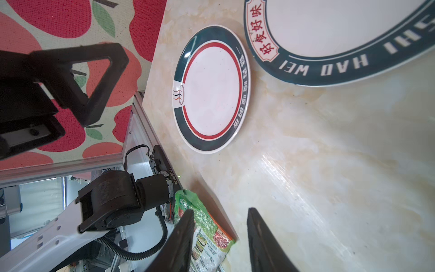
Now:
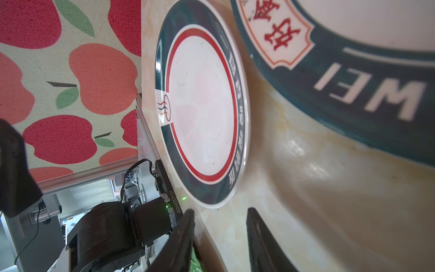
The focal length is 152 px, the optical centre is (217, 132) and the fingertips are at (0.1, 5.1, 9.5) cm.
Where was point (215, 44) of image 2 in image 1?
[231, 51]
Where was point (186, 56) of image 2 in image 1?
[206, 58]
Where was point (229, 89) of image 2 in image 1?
[237, 76]
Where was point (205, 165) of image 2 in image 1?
[212, 129]
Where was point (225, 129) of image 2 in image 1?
[231, 100]
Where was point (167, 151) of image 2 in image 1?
[177, 126]
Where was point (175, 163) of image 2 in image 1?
[184, 133]
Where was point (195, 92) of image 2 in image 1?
[209, 81]
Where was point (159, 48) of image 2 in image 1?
[183, 53]
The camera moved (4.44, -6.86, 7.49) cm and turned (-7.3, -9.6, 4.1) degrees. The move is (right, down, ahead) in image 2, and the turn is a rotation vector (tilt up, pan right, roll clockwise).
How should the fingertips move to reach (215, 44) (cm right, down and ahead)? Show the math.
In image 1: (231, 51)
Lens distortion: small
Without the rotation = (231, 51) rotated by (7.3, 9.6, -4.1) degrees = (252, 19)
Shift in x = 252 - 215 = 37 px
Pixels from centre = 252 - 217 = 35 px
Depth = (focal length * move right - pixels from centre * move ahead) / shift = (152 * 4.44 - 35 * 7.49) / 37 = (674.88 - 262.15) / 37 = 412.73 / 37 = 11.2 cm
Right of the camera: about -0.2 cm
Down from the camera: about -6.0 cm
From the fingertips = (right, down, depth) - fingertips = (-0.2, -6.0, 11.2) - (0.1, 5.1, 9.5) = (-0.3, -11.1, 1.7) cm
If I closed now, would that point be between the fingertips? no
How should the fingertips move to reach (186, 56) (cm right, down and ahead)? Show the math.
In image 1: (206, 58)
Lens distortion: small
Without the rotation = (206, 58) rotated by (7.3, 9.6, -4.1) degrees = (225, 33)
Shift in x = 225 - 186 = 39 px
Pixels from centre = 225 - 217 = 8 px
Depth = (focal length * move right - pixels from centre * move ahead) / shift = (152 * 4.44 - 8 * 7.49) / 39 = (674.88 - 59.92) / 39 = 614.96 / 39 = 15.8 cm
Right of the camera: about -3.3 cm
Down from the camera: about -7.3 cm
From the fingertips = (right, down, depth) - fingertips = (-3.3, -7.3, 15.8) - (0.1, 5.1, 9.5) = (-3.4, -12.4, 6.3) cm
If I closed now, would that point be between the fingertips? no
